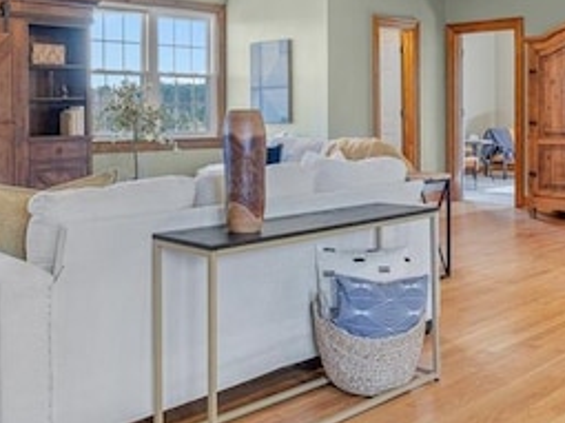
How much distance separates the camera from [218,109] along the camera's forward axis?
8382 mm

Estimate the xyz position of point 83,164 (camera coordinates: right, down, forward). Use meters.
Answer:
(-1.80, -0.43, 6.69)

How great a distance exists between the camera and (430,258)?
3.32m

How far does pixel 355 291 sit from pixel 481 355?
949 mm

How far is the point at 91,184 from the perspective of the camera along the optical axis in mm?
2698

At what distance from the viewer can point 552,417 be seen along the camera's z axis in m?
2.88

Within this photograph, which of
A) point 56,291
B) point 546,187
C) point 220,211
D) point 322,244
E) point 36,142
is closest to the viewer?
point 56,291

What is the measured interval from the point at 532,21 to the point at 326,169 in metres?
5.66

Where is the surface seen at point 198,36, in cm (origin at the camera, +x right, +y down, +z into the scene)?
(-95, -198, 824)

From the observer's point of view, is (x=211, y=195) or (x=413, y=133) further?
(x=413, y=133)

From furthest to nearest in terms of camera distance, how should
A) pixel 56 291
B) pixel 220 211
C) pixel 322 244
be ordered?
pixel 322 244, pixel 220 211, pixel 56 291

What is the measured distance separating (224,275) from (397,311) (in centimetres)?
69

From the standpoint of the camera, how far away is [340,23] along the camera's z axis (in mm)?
7469

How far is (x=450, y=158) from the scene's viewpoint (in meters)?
8.96

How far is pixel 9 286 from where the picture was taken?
7.39 ft

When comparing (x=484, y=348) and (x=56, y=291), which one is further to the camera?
(x=484, y=348)

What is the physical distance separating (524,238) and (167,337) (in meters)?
4.65

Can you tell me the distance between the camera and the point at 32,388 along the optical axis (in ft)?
7.60

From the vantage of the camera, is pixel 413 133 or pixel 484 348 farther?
pixel 413 133

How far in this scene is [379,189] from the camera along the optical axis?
357cm

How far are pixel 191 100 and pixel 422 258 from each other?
17.2 feet

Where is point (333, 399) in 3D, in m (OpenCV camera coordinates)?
(0.20, 0.72, 3.04)

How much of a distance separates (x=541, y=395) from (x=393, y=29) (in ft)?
21.0
